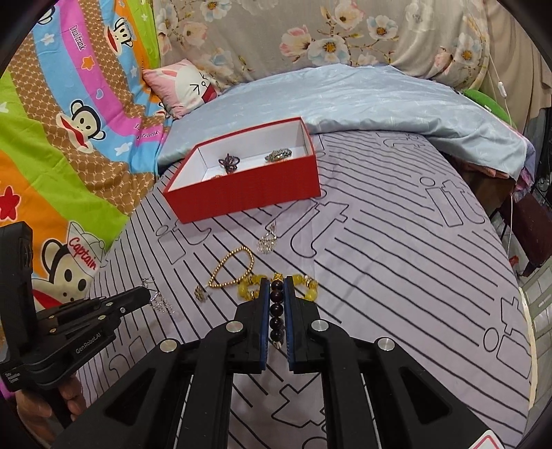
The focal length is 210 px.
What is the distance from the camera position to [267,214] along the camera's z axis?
11.53 inches

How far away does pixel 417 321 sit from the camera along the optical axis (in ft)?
0.499

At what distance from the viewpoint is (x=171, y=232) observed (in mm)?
325

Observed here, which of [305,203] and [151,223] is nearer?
[305,203]

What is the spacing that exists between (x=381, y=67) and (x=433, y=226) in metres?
1.101

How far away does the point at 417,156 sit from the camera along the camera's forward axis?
0.308 meters

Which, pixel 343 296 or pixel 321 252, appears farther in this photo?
pixel 321 252

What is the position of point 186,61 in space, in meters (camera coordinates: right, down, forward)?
(-0.518, -0.978, 0.851)

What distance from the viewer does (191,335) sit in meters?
0.199

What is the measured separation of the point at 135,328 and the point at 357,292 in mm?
272

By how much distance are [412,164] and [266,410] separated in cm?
39.0

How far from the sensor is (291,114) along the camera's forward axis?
0.475 metres

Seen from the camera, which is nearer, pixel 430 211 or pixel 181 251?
pixel 430 211

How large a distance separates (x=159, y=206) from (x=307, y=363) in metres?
0.425

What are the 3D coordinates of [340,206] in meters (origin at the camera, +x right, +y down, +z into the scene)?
(0.083, -0.034, 0.271)

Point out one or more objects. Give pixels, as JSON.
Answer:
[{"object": "dark bead bracelet", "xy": [277, 311]}]

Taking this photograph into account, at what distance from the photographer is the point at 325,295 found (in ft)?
0.651

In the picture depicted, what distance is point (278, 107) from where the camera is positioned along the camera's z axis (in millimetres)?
548
